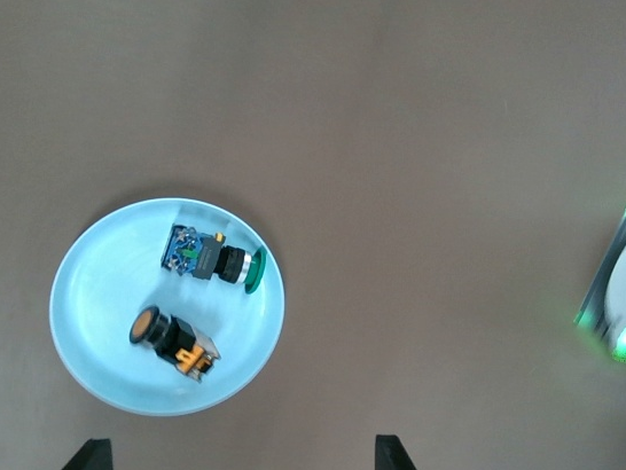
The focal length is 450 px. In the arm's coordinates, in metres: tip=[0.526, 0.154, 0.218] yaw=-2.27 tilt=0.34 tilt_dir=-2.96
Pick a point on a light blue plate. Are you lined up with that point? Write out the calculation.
Light blue plate: pixel (111, 275)
Where the gripper would land: (191, 276)
Gap right in the picture: about -0.063 m
Gap up in the picture: about 0.008 m
Picture right, in the arm's axes = (cos(yaw), sin(yaw)) = (cos(-2.27), sin(-2.27)) = (-0.644, -0.765)
Picture up, in the arm's axes = (-sin(yaw), cos(yaw)) = (0.765, -0.644)
Move = gap right * picture right + gap up * picture up = -0.063 * (-0.644, -0.765) + 0.008 * (0.765, -0.644) = (0.047, 0.043) m
Goal = tip + move = (0.526, 0.154) + (0.047, 0.043) = (0.573, 0.197) m
Distance to move = sqrt(0.047^2 + 0.043^2) = 0.064 m
Lined up (within 0.02 m)? 0.064 >= 0.02, so no
